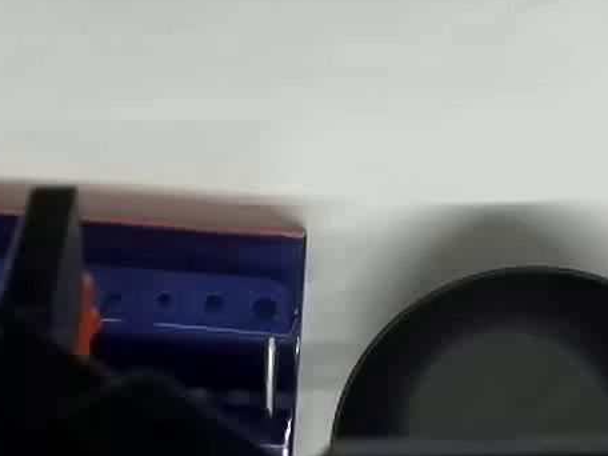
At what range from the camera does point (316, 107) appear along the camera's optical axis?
47.6cm

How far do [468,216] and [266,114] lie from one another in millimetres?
108

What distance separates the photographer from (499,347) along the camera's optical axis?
467 mm

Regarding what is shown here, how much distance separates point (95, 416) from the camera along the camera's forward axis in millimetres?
88

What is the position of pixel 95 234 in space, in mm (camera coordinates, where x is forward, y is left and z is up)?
(467, 101, -3)

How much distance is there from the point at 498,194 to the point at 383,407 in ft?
0.37

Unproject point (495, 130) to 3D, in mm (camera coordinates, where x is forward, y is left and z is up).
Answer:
(468, -88, 46)

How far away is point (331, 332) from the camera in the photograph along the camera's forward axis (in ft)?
1.58

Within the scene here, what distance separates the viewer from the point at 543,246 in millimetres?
468

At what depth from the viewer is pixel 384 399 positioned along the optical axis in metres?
0.46

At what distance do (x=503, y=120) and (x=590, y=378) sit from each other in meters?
0.12

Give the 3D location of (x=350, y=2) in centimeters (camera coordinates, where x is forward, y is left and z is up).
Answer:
(47.2, -2.1, 10.9)

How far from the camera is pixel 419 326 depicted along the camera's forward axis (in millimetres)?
446

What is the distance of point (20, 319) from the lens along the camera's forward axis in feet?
0.36

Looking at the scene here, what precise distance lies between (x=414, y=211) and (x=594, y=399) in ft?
0.39

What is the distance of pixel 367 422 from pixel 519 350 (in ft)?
0.26

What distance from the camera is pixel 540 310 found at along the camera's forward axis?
45.0 cm

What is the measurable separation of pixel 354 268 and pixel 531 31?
0.14 metres
